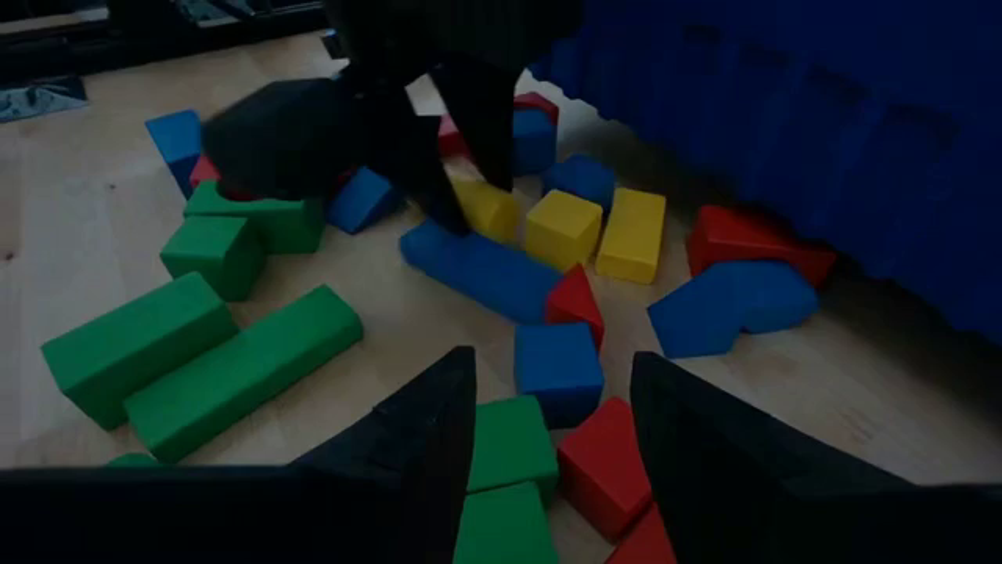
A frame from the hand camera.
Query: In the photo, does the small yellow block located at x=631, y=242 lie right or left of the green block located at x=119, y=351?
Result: right
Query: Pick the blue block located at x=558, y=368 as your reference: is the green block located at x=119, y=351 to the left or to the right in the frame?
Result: left
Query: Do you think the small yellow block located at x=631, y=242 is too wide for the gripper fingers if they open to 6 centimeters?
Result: No
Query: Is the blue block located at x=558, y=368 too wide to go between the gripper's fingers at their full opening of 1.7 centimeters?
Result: Yes
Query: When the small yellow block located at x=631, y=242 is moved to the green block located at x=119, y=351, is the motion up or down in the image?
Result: down
